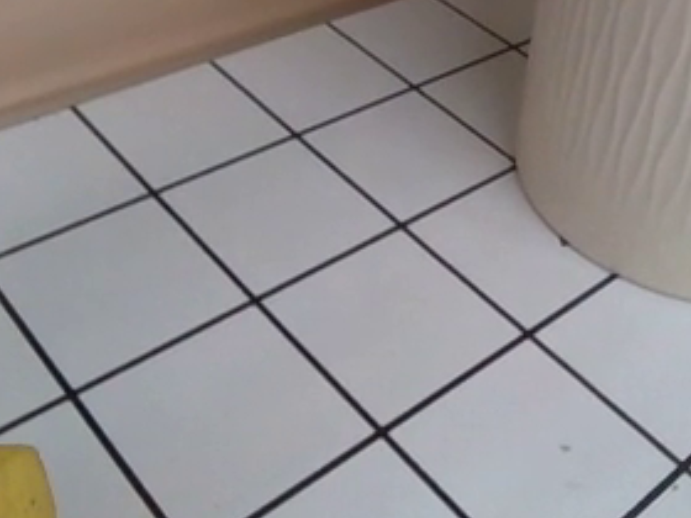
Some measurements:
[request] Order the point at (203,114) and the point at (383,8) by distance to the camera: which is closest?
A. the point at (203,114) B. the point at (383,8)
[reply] A. the point at (203,114)
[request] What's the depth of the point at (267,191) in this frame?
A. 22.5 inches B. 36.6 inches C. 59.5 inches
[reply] A. 22.5 inches
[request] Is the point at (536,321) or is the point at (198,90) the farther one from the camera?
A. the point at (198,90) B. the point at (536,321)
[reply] A. the point at (198,90)
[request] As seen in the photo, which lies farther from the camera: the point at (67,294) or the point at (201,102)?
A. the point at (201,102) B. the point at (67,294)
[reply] A. the point at (201,102)
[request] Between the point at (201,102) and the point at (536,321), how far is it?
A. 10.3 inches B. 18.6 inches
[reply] A. 10.3 inches
